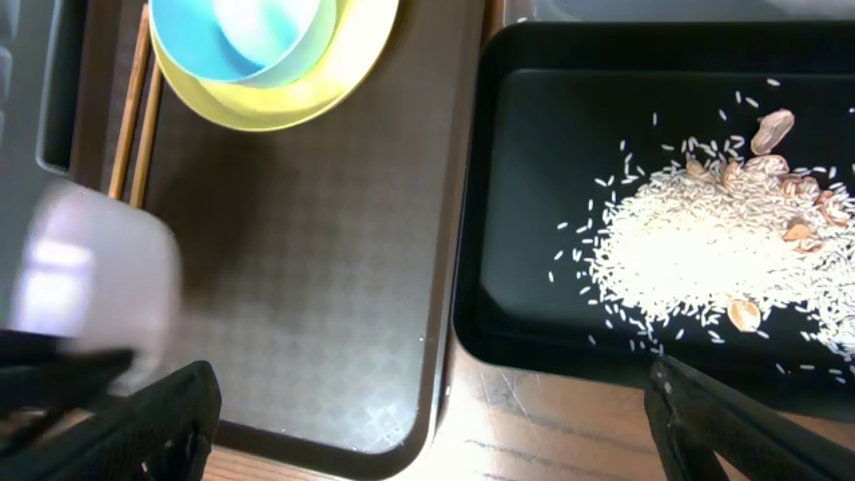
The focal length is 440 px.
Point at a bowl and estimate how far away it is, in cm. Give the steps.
Position in the image: (245, 42)
Opposite edges: (160, 44), (327, 44)
Size in the image = 327 - 160 = 167 px
True size ≈ 10.4 cm
Depth = focal length × true size / size in the image = 440 × 10.4 / 167 = 27.4 cm
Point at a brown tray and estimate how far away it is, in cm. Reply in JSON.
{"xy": [310, 209], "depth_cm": 30.0}
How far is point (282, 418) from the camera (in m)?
0.303
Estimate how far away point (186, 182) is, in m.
0.320
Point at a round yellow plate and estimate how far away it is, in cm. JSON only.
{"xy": [250, 108], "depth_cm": 30.2}
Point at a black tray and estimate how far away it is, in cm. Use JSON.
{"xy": [577, 80], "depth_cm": 26.4}
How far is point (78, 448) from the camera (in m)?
0.061
